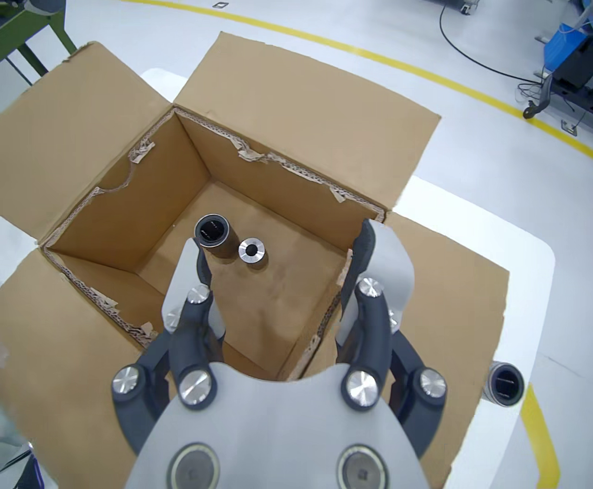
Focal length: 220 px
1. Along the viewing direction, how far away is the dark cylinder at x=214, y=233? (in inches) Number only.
12.9
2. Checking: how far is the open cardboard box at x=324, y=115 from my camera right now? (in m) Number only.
0.237
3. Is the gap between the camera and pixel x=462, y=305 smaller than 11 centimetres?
No
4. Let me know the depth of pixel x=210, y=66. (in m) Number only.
0.270
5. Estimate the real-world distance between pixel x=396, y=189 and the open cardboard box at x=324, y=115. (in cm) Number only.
11.1
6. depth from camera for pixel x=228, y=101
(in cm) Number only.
26.2
